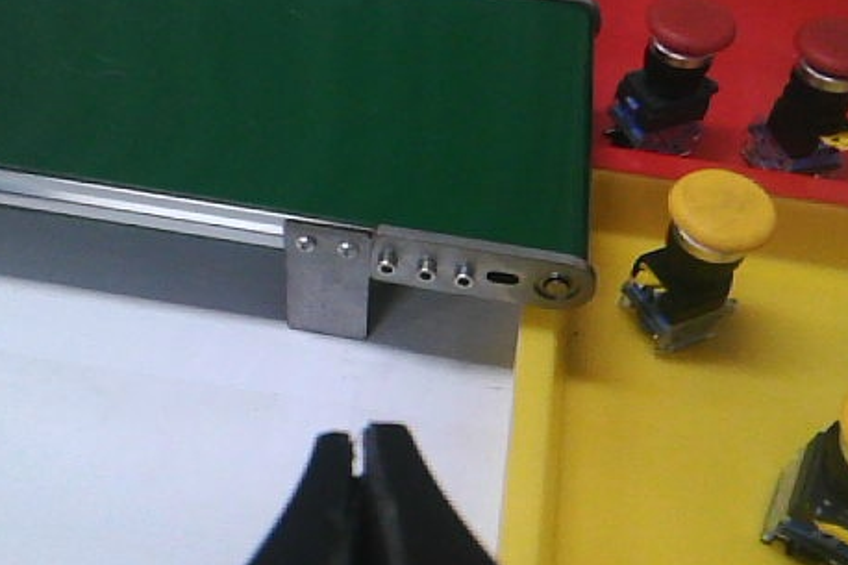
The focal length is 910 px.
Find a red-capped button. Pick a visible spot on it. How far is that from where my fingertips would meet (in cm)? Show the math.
Where the fingertips would meet: at (381, 500), depth ≈ 11.7 cm
Red-capped button: at (689, 23), depth ≈ 39.5 cm
Forward = object depth - fingertip depth = 39.5 - 11.7 = 27.8 cm
Right of the fingertips ≈ 14.0 cm
Down from the fingertips ≈ -13.0 cm
Total distance = sqrt(forward^2 + right^2 + down^2) = sqrt(27.8^2 + 14.0^2 + (-13.0)^2) = 33.7 cm
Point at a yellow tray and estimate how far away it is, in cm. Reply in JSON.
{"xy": [648, 456], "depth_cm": 35.1}
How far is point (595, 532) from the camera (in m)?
0.332
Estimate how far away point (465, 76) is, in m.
0.382
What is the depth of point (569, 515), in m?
0.335
